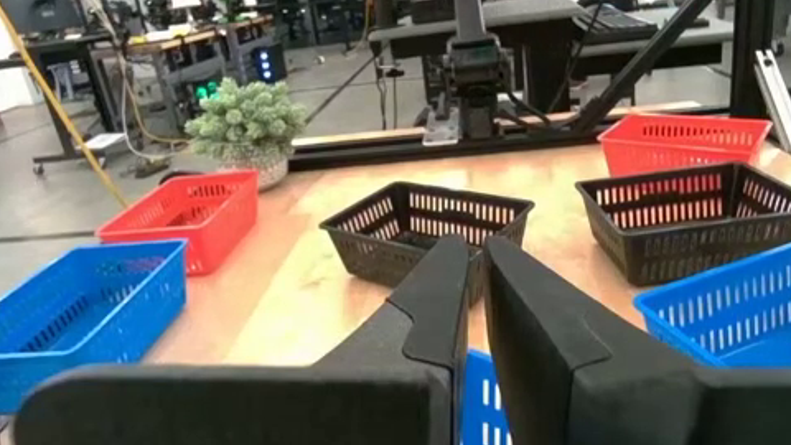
What distance separates the askew black basket @ <404, 206> from the camera? Report lengths in millimeters.
540 mm
Left or right: where is the askew black basket @ <404, 206> relative to the jaws?
left
